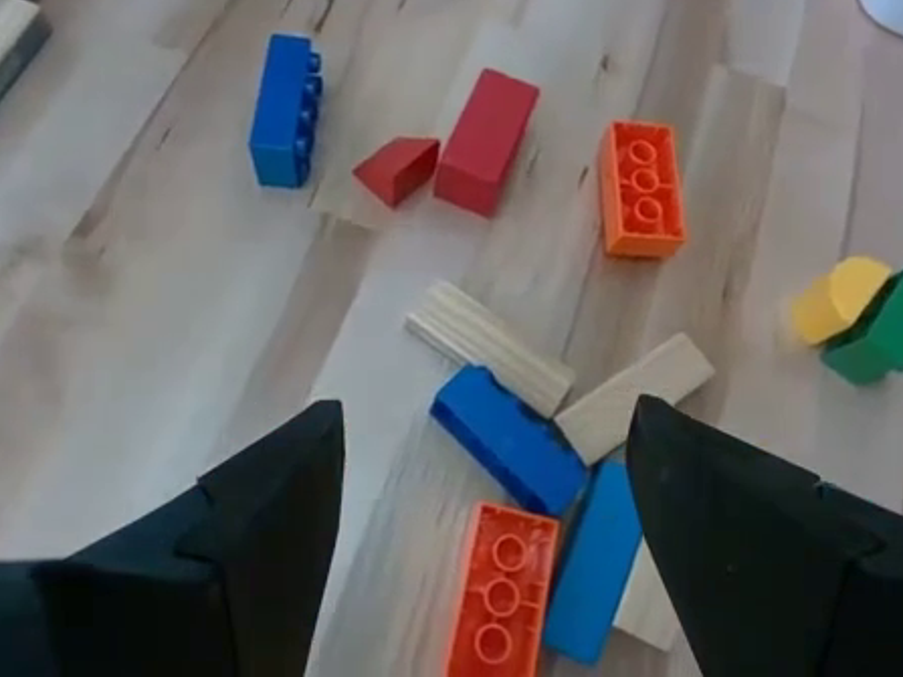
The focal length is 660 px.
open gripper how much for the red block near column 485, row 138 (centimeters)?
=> Approximately 3.1 cm.
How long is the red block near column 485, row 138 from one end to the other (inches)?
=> Approximately 2.6 in.
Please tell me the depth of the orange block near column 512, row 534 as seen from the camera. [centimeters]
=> Approximately 25.7 cm.
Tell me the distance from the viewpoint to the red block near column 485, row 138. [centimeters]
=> Approximately 30.4 cm.
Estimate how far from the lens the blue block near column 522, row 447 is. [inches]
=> Approximately 9.9 in.
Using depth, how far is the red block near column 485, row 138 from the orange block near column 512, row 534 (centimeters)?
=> Approximately 17.5 cm.
